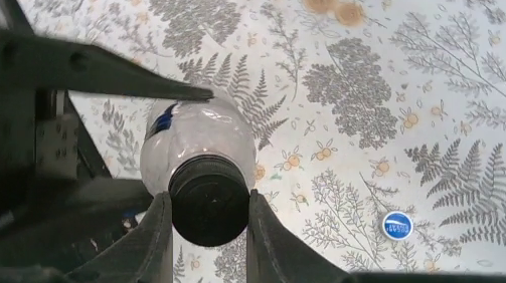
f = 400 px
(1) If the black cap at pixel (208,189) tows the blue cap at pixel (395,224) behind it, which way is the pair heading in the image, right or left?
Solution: Left.
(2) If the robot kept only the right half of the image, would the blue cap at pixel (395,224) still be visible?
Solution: Yes.
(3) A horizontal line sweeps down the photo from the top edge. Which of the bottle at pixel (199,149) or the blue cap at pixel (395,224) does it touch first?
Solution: The bottle.
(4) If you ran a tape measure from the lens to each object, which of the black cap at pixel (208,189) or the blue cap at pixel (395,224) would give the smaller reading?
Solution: The black cap.
